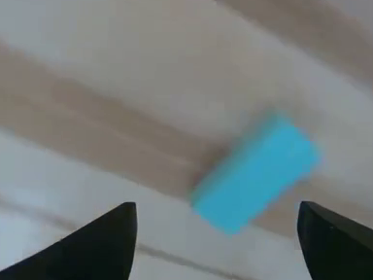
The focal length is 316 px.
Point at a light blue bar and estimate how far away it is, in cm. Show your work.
Location: (255, 174)
Endpoints: (201, 216), (303, 133)
Size in pixels = √((303 − 201)² + (216 − 133)²) = 132 px
True size ≈ 5.8 cm
Distance = focal length × true size ÷ size in pixels = 316 × 5.8 ÷ 132 = 13.9 cm
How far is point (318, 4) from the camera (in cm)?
11.9
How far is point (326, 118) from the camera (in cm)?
14.3
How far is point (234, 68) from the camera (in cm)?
12.8
